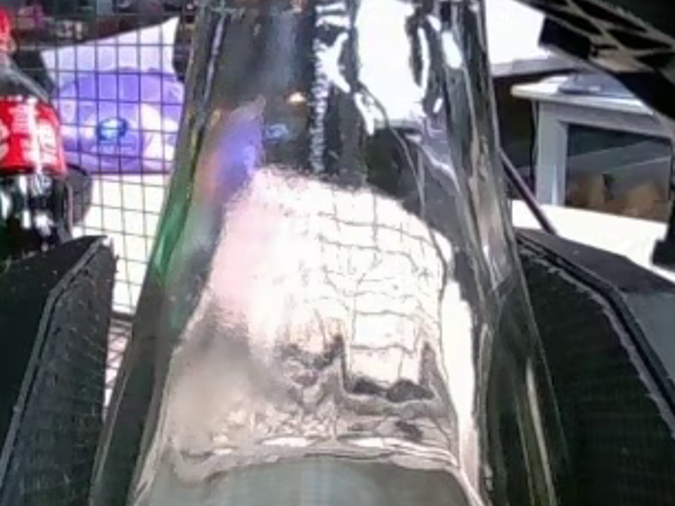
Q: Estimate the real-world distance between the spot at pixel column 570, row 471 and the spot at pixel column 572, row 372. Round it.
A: 1 centimeter.
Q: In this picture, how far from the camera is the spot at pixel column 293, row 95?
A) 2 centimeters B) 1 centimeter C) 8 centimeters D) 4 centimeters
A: C)
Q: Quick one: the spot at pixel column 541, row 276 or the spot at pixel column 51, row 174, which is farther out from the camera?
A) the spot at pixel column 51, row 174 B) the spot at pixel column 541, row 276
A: A)
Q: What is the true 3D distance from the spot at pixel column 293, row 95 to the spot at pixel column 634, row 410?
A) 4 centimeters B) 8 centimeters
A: A)
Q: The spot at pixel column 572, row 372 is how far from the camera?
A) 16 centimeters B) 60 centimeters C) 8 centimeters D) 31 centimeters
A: C)
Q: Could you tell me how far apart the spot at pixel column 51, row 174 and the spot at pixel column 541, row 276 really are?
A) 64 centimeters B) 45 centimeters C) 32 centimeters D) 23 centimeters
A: C)
